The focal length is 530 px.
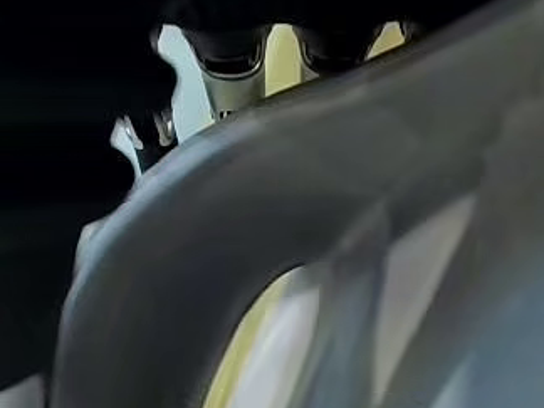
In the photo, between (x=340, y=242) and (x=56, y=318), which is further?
(x=340, y=242)

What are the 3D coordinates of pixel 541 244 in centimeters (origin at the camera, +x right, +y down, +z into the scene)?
(5.2, 0.8, 10.0)

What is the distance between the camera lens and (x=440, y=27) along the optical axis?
9.6 cm

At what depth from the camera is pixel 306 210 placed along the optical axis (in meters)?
0.11

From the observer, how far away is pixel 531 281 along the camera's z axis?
0.321ft

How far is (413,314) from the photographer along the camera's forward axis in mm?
107

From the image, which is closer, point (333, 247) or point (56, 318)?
point (56, 318)

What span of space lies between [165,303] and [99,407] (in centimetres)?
2.4

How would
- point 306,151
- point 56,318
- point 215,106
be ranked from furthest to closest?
point 215,106
point 306,151
point 56,318

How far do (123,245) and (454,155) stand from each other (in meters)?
0.07

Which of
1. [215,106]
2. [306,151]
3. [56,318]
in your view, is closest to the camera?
[56,318]

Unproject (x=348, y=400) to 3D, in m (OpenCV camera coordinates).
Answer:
(0.016, 0.042, 0.108)

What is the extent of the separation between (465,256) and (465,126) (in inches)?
1.01

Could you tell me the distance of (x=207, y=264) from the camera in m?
0.11

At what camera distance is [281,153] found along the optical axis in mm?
97

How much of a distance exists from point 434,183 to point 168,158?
54 millimetres

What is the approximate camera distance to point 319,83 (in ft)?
0.31

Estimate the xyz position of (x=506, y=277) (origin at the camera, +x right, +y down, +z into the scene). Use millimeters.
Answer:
(46, 14, 101)

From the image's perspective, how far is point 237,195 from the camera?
0.10 m

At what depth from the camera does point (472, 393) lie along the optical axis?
94 mm

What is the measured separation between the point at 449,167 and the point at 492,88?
1.7cm

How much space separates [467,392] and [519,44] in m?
0.07
